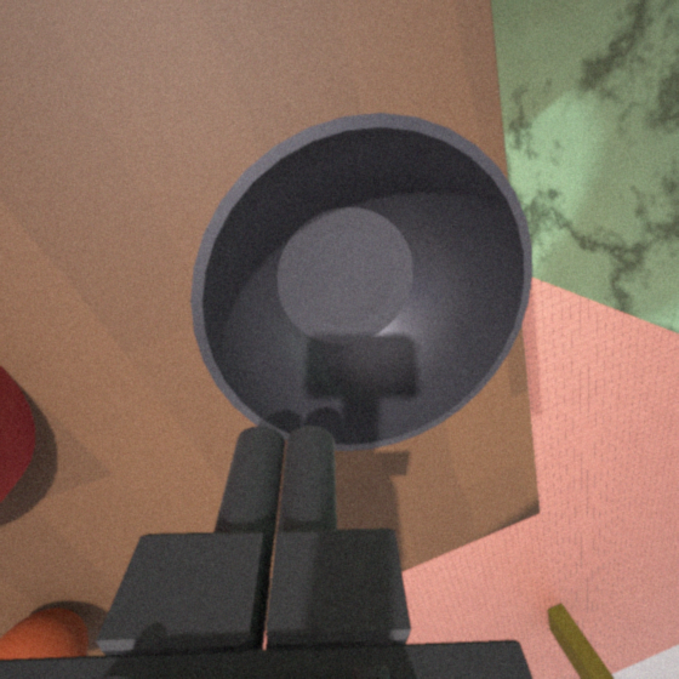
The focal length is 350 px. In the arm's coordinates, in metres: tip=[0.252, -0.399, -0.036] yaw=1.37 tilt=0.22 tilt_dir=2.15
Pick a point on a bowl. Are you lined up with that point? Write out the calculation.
Bowl: at (361, 280)
Going straight down, the gripper lands at: (279, 366)
Gap right in the image ≈ 0.036 m
Gap up in the image ≈ 0.030 m
Image right, in the arm's axes = (cos(yaw), sin(yaw)) = (cos(1.37), sin(1.37)) = (0.199, 0.980)
Image up, in the arm's axes = (-sin(yaw), cos(yaw)) = (-0.980, 0.199)
Move = gap right × image right + gap up × image up = 0.036 × (0.199, 0.980) + 0.030 × (-0.980, 0.199) = (-0.022, 0.041) m
Goal = tip + move = (0.252, -0.399) + (-0.022, 0.041) = (0.230, -0.358) m
Length of the move = √((-0.022)² + 0.041²) = 0.047 m
Lined up (within 0.02 m)? 0.047 ≥ 0.02, so no
